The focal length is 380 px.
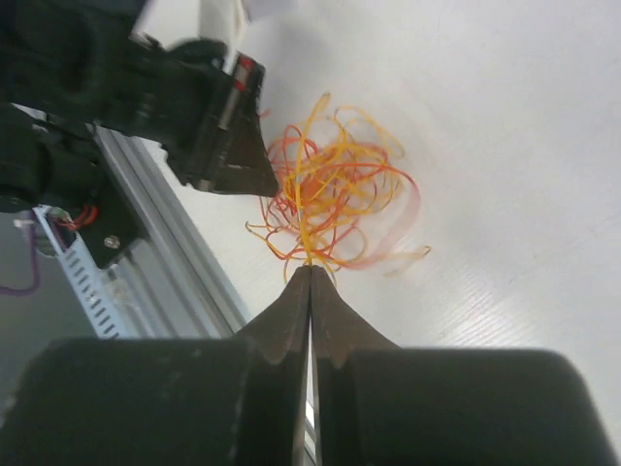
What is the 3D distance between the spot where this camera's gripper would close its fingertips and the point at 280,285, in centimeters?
20.7

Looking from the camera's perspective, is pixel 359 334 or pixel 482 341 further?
pixel 482 341

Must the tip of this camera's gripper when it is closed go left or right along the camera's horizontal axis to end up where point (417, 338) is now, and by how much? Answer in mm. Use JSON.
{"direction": "right", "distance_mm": 90}

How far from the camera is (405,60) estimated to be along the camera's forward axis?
0.337 meters

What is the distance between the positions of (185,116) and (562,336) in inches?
12.40

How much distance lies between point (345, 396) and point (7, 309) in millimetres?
569

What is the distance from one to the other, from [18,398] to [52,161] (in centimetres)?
40.4

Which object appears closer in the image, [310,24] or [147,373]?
[147,373]

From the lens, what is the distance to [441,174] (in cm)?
32.0

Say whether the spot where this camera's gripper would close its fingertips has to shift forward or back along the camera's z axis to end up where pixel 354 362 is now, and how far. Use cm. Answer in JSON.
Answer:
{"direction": "back", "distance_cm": 11.6}

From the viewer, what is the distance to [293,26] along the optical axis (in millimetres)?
373

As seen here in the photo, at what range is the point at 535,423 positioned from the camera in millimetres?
30

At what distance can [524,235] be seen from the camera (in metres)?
0.298

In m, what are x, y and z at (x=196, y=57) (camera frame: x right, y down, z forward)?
(-0.075, -0.117, 0.244)

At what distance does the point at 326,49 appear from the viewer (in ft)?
1.182

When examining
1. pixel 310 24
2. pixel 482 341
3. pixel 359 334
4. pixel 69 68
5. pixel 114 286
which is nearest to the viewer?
pixel 359 334

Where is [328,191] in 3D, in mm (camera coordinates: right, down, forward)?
(15, -42, 345)

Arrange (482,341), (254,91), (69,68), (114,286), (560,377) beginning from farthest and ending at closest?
(114,286)
(482,341)
(254,91)
(69,68)
(560,377)

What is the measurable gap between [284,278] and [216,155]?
135mm

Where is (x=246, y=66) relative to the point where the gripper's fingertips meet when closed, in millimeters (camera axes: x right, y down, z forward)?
(-41, -130, 97)

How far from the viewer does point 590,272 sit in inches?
11.13

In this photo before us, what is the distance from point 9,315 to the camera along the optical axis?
0.457 meters

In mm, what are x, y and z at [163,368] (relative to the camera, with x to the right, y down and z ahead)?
(-13, 11, 33)

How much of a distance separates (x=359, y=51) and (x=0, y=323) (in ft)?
1.701

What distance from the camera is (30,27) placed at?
0.169 m

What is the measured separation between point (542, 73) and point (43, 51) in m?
0.343

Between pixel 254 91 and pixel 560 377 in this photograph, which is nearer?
pixel 560 377
